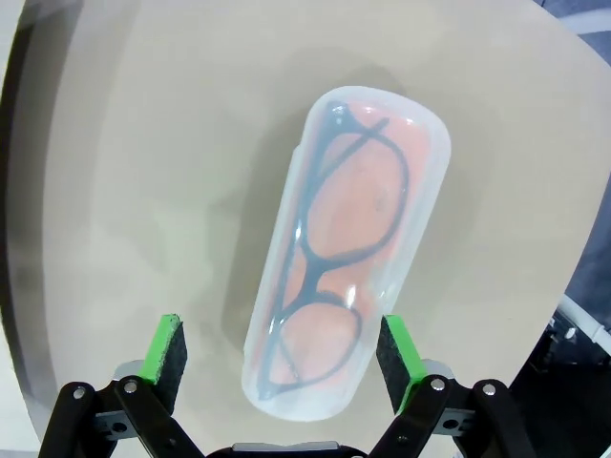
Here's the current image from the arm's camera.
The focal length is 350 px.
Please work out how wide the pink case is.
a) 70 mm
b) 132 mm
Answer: a
